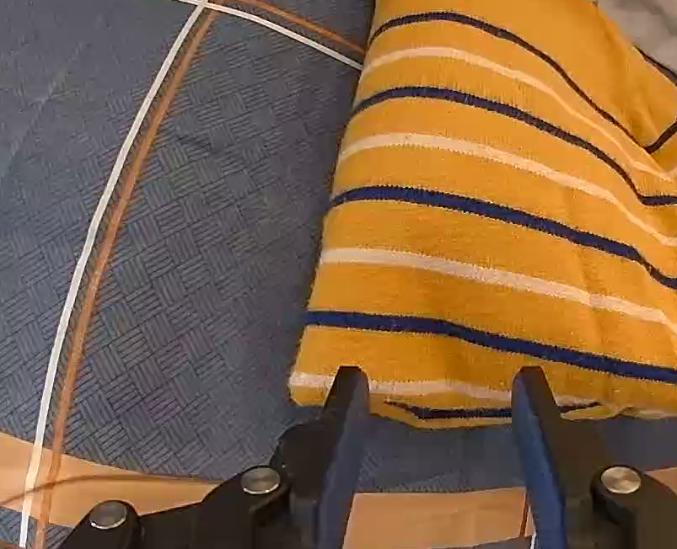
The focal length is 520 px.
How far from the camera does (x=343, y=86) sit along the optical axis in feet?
0.83

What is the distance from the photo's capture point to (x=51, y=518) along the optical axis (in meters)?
0.16

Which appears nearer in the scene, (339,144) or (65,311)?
(65,311)

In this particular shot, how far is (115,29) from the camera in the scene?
20.7 centimetres

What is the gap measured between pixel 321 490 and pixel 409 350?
0.293 ft

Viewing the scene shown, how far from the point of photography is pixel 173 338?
19.4 cm

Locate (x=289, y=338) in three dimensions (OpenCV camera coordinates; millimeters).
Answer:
(-21, 26, 214)

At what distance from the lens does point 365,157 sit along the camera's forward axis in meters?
0.19

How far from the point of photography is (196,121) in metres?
0.22

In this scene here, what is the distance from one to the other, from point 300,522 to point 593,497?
47 millimetres

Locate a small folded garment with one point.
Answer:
(513,218)

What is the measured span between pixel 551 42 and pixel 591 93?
0.114 ft

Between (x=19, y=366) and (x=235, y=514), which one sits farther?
(x=19, y=366)

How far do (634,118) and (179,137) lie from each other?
24.5 centimetres

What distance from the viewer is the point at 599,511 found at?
70 millimetres

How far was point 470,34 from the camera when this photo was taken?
0.21 m

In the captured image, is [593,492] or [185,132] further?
[185,132]

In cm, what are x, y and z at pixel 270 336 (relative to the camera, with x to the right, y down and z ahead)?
(-2.8, 2.5, 21.1)

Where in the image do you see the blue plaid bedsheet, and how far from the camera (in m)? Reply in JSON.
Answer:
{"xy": [24, 100], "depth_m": 0.185}
